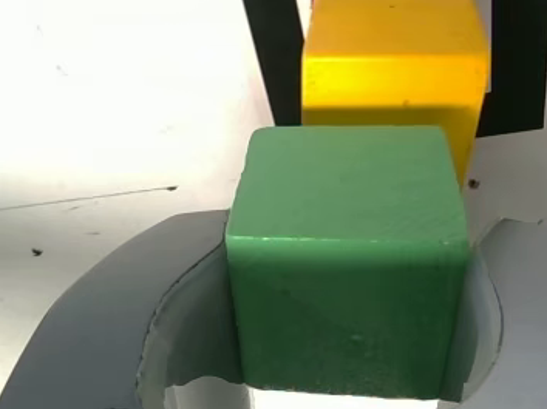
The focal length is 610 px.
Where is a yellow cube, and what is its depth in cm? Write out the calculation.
Pixel: (390, 59)
Edges: (305, 52), (485, 91)
Size in the image = sqrt((485 - 305)^2 + (91 - 52)^2) = 184 px
Physical size ≈ 3.9 cm
Distance from the camera = focal length * physical size / size in the image = 610 * 3.9 / 184 = 12.9 cm
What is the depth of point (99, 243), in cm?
29.9
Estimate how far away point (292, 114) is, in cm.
23.3
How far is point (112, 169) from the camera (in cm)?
26.6
